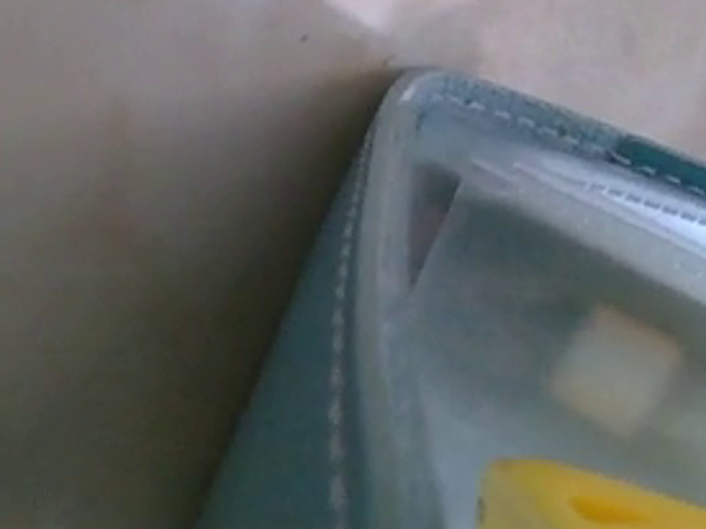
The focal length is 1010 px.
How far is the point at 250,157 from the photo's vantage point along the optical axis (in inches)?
3.79

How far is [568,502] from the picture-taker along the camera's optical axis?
85 millimetres

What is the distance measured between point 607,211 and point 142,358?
5.1cm

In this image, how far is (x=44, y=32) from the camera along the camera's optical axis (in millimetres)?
71

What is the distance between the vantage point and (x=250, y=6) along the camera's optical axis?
8.4cm

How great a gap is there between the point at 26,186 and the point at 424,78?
44 millimetres

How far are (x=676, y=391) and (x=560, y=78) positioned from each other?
0.129 ft

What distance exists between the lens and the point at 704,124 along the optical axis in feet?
0.558

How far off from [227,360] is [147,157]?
35 millimetres

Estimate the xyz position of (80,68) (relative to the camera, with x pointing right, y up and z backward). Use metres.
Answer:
(-0.021, 0.015, -0.076)

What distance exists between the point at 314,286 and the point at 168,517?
40mm

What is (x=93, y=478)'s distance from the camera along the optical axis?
0.110m

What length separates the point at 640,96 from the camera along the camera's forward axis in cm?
14.8

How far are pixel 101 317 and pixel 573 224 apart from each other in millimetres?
50

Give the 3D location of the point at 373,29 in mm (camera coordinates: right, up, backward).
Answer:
(2, 23, -98)

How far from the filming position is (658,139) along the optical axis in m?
0.161

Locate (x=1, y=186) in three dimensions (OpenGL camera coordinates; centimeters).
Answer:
(-2.8, 0.6, -7.7)

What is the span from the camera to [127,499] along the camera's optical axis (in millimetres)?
118
